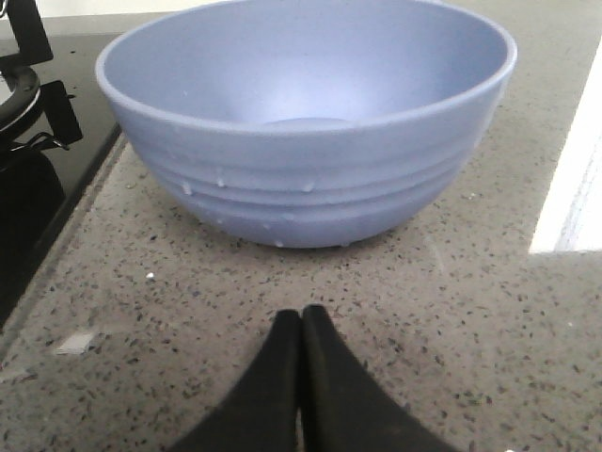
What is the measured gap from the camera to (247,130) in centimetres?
11.6

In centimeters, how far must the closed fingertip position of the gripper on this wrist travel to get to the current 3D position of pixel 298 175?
4.4

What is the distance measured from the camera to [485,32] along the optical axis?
17.6 cm

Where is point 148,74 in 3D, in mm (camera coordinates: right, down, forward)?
(-66, -59, 195)

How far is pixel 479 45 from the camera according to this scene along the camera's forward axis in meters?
0.179

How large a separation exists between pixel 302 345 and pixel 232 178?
2.18 inches

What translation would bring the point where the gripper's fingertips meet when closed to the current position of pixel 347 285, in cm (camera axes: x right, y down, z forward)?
(1.5, -0.6, 5.5)

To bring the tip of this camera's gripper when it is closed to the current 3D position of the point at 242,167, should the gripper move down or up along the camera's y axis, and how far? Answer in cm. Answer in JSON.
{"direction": "up", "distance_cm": 4.5}

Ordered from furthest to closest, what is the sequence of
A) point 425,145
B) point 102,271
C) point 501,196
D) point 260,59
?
1. point 260,59
2. point 501,196
3. point 102,271
4. point 425,145

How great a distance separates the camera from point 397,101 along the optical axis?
226mm

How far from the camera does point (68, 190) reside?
222mm

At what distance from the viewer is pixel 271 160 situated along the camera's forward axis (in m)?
0.121

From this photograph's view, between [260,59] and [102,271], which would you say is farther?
[260,59]

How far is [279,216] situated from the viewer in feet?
0.457

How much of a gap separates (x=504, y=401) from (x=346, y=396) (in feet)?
0.269

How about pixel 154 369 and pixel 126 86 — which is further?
pixel 126 86

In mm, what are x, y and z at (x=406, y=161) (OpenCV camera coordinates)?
(29, -15, 129)

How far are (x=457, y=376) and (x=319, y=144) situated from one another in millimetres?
83

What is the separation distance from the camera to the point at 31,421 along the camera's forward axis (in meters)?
0.135

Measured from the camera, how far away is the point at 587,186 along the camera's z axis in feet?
0.709

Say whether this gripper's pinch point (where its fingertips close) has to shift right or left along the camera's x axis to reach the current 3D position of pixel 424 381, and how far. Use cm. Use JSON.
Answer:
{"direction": "right", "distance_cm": 3.6}

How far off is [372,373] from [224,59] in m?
0.166

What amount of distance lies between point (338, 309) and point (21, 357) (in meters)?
0.106

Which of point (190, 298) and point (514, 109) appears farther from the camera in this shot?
point (514, 109)

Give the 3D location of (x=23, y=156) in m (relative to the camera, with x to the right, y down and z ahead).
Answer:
(-0.151, -0.032, 0.249)

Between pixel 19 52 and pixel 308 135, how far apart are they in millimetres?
304

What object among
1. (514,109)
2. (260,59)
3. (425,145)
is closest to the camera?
(425,145)
